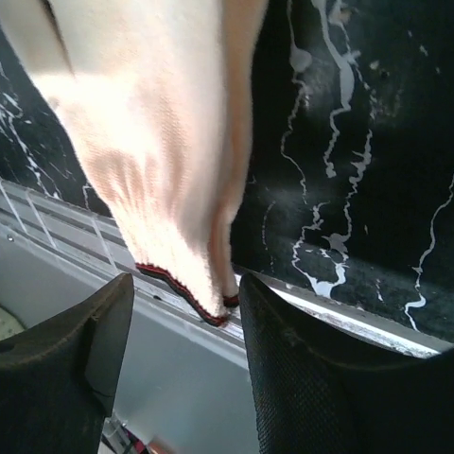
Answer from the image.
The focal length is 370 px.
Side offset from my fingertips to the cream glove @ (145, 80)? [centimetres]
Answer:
Left: 1.5 cm
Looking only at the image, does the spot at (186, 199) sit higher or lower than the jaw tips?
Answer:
Higher
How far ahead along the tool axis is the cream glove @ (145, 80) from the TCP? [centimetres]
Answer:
5.0 cm
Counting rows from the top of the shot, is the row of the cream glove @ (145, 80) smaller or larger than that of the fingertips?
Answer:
Smaller
